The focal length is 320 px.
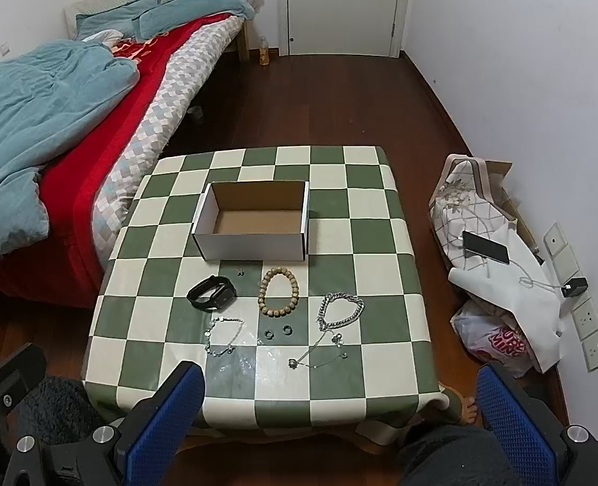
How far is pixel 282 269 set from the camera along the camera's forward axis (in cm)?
51.8

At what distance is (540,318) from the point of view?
0.613 m

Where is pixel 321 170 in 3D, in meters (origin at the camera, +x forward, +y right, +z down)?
(0.667, 0.046, -0.151)

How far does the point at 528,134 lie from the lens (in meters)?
0.836

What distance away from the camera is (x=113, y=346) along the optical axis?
44.9cm

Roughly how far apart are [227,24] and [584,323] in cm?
205.2

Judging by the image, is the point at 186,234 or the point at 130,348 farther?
the point at 186,234

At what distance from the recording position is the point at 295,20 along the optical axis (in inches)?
77.91

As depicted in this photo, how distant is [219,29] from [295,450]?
6.057ft

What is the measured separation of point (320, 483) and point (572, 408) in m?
0.728

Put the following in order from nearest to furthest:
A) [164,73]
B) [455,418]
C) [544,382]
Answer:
[455,418], [544,382], [164,73]

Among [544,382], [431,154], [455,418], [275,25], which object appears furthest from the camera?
[275,25]

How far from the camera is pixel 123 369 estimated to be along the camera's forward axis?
426 millimetres

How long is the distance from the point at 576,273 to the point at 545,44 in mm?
721

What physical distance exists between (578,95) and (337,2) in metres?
1.904

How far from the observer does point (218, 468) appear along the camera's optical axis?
66.9 cm

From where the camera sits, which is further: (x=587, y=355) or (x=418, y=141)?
(x=418, y=141)

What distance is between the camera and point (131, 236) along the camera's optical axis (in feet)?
1.935

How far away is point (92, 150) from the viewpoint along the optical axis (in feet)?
2.360

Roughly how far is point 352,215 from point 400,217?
89 mm

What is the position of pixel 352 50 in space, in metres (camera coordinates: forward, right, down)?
(2.177, 0.366, -1.505)

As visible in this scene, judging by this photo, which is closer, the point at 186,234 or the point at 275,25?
the point at 186,234

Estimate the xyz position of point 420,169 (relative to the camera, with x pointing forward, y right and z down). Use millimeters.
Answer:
(1333, 526, -333)
